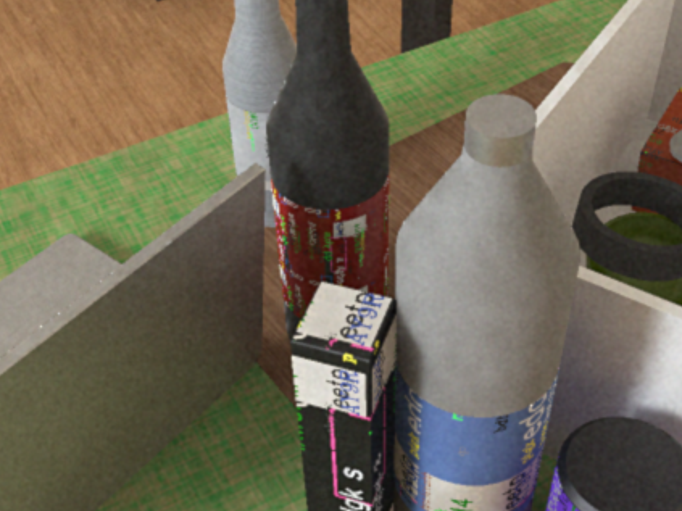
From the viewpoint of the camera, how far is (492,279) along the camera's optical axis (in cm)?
46.7

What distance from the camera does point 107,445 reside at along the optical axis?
0.64 m

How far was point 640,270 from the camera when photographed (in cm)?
69.1

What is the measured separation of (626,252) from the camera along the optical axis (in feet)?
2.25

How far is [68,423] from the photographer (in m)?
0.58

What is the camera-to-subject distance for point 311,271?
2.263 ft

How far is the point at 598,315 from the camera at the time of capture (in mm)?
583

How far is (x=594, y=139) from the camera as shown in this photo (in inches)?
31.65

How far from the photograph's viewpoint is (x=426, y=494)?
59.3 centimetres

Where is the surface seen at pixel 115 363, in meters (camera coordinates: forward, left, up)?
(0.590, 0.127, -0.061)
